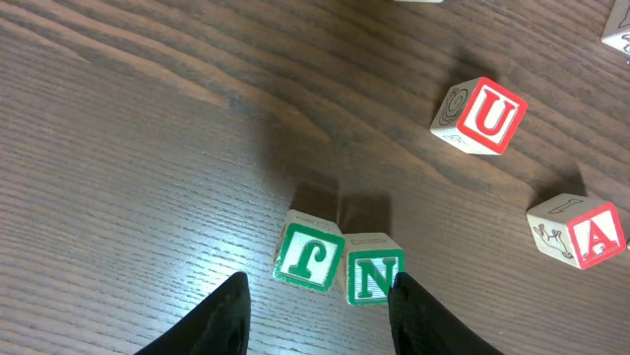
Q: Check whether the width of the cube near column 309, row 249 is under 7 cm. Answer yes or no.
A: Yes.
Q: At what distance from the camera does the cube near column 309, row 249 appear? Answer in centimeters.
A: It's about 15.7 cm away.
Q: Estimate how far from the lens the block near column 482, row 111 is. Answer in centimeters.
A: The depth is 16.0 cm.
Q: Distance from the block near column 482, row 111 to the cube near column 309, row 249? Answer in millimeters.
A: ~111 mm
